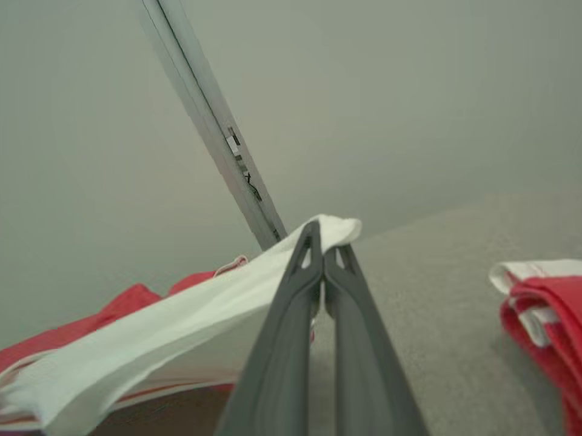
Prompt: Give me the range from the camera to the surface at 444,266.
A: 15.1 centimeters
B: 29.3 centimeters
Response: B

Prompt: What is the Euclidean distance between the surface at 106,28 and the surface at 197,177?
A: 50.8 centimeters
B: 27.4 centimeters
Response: B

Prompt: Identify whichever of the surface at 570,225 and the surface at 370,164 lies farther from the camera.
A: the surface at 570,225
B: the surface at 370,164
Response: B

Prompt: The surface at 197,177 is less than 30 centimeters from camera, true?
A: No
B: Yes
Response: A

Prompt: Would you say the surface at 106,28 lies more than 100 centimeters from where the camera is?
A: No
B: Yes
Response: A

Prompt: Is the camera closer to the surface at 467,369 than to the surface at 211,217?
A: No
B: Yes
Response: B

